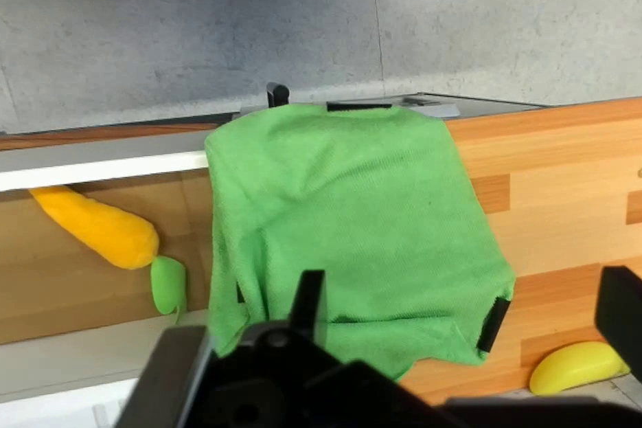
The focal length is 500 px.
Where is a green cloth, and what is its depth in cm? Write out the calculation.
Location: (366, 218)
Edges: (212, 244), (496, 239)
Size in pixels = √((496 - 212)² + (244 - 239)²) = 284 px
True size ≈ 22.2 cm
Distance = focal length × true size / size in pixels = 500 × 22.2 / 284 = 39.1 cm
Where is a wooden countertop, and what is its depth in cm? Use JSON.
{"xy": [579, 211], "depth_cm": 42.7}
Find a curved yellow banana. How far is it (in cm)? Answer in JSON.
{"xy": [575, 369], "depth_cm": 46.4}
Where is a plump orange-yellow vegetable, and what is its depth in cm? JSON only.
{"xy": [101, 228], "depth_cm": 40.1}
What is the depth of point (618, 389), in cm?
46.5
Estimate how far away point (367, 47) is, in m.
0.91
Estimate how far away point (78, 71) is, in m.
0.83
